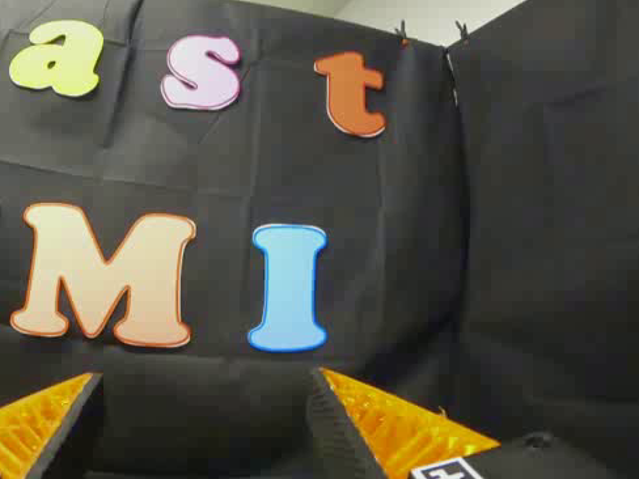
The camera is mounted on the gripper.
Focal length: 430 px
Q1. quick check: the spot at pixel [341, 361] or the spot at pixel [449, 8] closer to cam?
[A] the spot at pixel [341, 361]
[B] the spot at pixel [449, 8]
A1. A

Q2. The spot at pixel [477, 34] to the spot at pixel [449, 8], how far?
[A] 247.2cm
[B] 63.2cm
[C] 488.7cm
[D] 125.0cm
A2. B

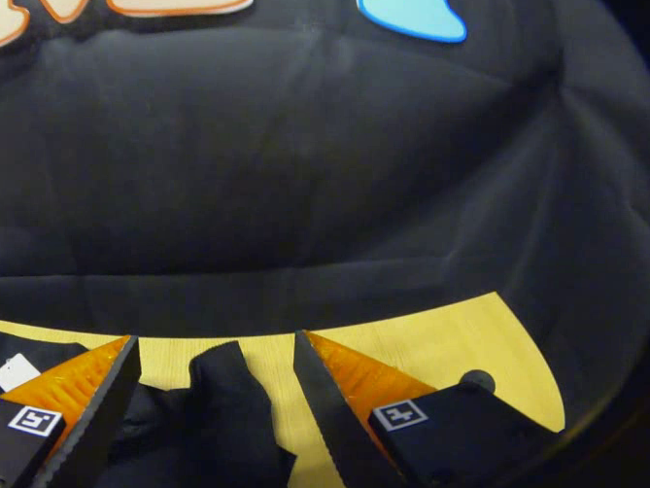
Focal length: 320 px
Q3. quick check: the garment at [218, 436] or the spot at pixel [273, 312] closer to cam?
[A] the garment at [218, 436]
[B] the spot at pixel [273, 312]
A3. A

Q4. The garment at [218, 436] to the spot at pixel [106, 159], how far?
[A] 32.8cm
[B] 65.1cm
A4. A

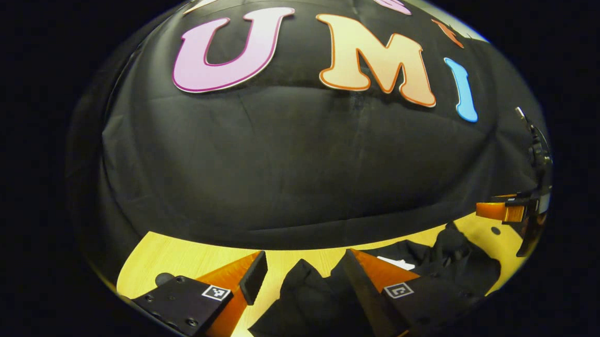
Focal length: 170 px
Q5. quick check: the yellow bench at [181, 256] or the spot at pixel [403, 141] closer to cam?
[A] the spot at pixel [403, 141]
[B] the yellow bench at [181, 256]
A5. B

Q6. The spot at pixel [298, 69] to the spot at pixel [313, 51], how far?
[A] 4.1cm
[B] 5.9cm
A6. B

